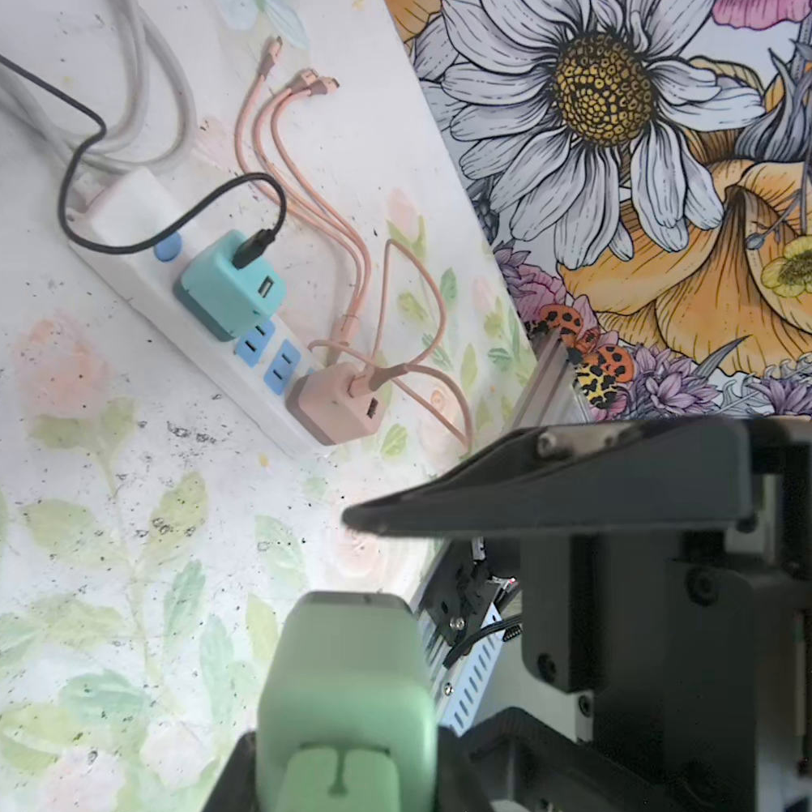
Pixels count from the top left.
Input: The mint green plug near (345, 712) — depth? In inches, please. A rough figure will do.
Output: The camera is 3in from the mint green plug near (345, 712).
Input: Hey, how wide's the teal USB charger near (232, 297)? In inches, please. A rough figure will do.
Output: About 2in.
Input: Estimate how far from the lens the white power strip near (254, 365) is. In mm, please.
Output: I'd say 324mm.
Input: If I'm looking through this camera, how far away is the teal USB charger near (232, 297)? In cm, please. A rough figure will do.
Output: Maybe 27cm.
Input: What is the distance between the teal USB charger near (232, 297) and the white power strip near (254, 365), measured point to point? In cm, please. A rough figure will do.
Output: Estimated: 6cm.
